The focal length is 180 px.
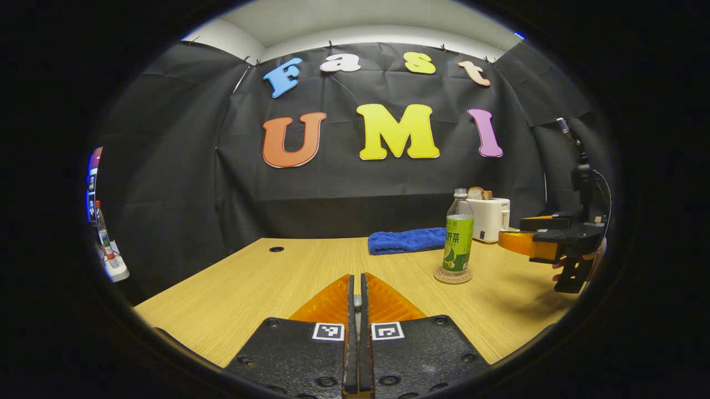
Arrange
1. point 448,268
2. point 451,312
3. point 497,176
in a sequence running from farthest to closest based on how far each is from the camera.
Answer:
point 497,176 > point 448,268 > point 451,312

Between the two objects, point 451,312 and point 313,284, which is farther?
point 313,284

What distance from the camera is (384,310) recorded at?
9.0cm

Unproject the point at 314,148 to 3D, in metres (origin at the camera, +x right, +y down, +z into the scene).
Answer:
(-0.158, -0.233, 0.640)

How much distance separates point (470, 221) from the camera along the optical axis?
0.268 m

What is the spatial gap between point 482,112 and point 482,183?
0.388m

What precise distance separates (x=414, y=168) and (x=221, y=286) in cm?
71.2

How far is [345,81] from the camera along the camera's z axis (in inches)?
24.76

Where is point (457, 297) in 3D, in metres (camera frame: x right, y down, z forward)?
(0.173, 0.184, 0.214)

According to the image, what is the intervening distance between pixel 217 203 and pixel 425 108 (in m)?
1.022

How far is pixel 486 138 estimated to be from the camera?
1.806 feet

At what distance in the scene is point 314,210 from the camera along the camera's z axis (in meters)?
0.631

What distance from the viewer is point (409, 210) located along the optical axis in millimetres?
628

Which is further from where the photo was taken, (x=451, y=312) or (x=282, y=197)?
(x=282, y=197)

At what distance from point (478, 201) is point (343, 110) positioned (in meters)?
0.641

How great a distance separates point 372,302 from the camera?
0.102 metres

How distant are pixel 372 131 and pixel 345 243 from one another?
483 millimetres

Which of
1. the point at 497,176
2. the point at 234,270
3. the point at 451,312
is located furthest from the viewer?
the point at 497,176

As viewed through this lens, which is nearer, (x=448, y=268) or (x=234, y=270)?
(x=448, y=268)

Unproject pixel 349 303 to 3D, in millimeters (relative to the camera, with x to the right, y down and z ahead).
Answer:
(-4, 79, 101)

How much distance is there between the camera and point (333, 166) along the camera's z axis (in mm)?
632

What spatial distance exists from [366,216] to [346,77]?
72.6 centimetres

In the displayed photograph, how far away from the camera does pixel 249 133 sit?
64.0cm
